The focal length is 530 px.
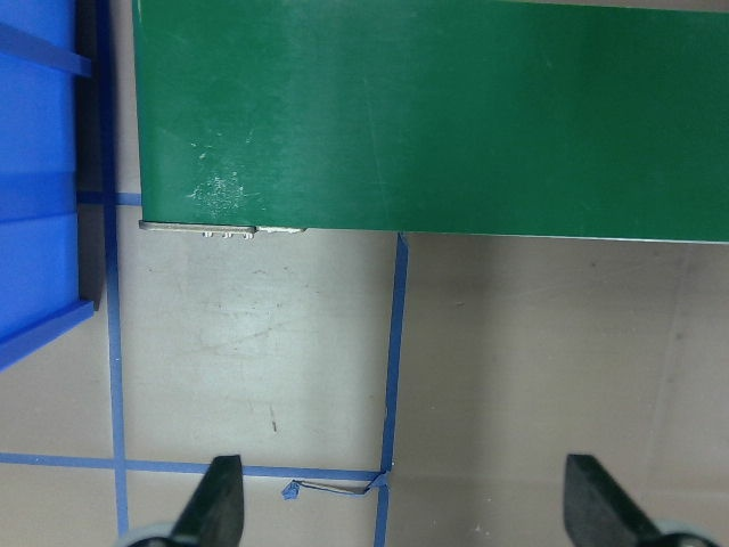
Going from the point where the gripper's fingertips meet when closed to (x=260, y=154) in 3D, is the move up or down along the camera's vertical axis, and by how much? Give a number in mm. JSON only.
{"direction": "up", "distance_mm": 138}

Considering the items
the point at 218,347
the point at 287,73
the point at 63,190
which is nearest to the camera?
the point at 287,73

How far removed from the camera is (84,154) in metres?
0.418

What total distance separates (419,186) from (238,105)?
0.426ft

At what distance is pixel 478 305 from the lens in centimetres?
45.0

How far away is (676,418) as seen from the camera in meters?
0.474

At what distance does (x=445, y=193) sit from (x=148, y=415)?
1.063 ft

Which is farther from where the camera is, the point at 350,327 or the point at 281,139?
the point at 350,327

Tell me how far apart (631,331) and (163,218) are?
0.389 metres

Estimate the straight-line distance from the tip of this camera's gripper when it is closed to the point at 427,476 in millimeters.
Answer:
349

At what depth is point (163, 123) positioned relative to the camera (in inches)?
13.61

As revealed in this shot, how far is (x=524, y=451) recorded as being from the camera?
0.479 meters

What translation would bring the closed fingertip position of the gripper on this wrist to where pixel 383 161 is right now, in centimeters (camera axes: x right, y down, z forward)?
(-0.2, -13.4, 19.2)

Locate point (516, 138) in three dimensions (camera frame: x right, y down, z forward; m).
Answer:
(0.099, -0.091, 0.350)

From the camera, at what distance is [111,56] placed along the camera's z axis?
0.403m

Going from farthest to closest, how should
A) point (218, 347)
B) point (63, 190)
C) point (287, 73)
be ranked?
point (218, 347) → point (63, 190) → point (287, 73)

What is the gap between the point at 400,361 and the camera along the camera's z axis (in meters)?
0.459

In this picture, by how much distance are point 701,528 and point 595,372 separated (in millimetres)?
196

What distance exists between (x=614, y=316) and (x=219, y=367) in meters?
0.343

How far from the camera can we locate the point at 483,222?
0.360 m

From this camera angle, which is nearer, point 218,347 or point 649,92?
point 649,92

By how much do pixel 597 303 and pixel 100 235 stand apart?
1.373 ft

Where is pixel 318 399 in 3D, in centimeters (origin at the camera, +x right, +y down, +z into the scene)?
(-4.3, 10.9, 46.6)

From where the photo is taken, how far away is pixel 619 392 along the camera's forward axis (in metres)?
0.468

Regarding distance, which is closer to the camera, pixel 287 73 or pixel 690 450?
pixel 287 73

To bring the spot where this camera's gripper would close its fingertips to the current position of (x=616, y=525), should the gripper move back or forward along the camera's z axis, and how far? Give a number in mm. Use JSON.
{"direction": "back", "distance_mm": 46}

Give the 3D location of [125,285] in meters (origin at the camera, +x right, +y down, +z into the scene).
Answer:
(-0.202, 0.008, 0.442)
